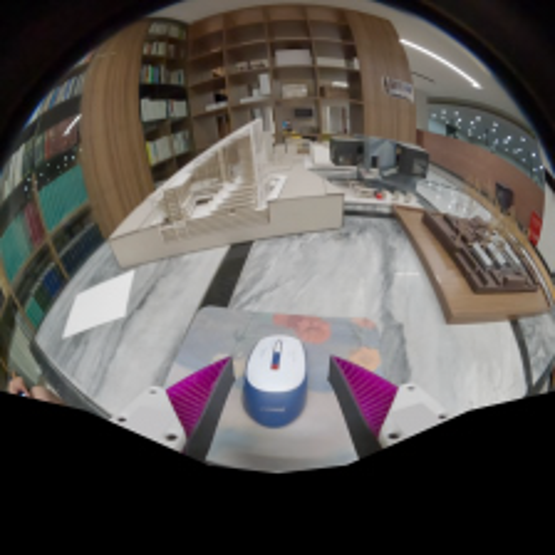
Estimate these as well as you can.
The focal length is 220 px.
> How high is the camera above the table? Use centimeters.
23 centimetres
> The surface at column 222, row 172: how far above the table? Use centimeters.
14 centimetres
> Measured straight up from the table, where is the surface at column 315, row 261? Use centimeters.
0 centimetres
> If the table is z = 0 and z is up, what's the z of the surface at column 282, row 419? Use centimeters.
2 centimetres
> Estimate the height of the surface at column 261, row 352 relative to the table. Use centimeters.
3 centimetres
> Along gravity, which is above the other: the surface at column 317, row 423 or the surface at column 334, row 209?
The surface at column 334, row 209
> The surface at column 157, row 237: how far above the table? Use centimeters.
5 centimetres
